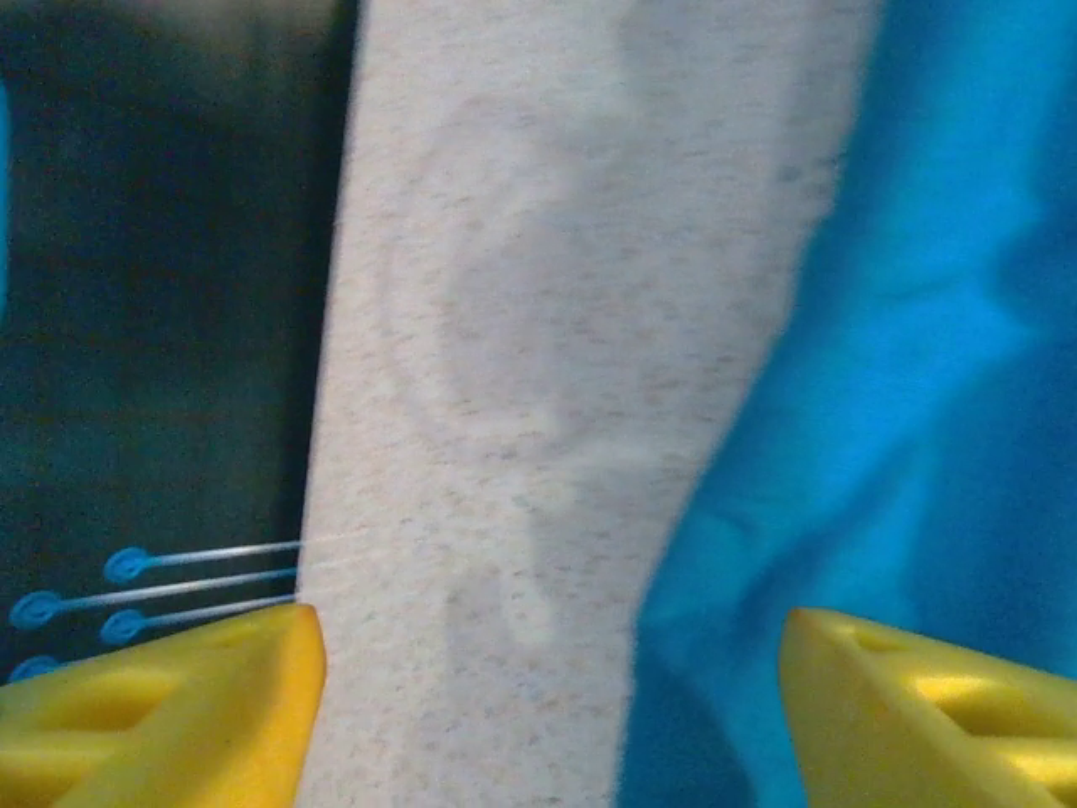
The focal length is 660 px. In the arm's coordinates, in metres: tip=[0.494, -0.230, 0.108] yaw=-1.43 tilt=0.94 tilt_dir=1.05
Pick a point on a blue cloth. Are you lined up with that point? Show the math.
Blue cloth: at (892, 478)
Spot straight below the gripper: (812, 567)
Gap right in the image ~ 0.015 m
Gap up in the image ~ 0.020 m
Image right, in the arm's axes = (cos(yaw), sin(yaw)) = (cos(-1.43), sin(-1.43)) = (0.140, -0.990)
Image up, in the arm's axes = (-sin(yaw), cos(yaw)) = (0.990, 0.140)
Move = gap right * image right + gap up * image up = 0.015 * (0.140, -0.990) + 0.020 * (0.990, 0.140) = (0.022, -0.012) m
New position = tip + move = (0.494, -0.230) + (0.022, -0.012) = (0.516, -0.242) m
Distance to move = sqrt(0.022**2 + (-0.012)**2) = 0.025 m
Lined up (within 0.02 m)? 0.025 >= 0.02, so no
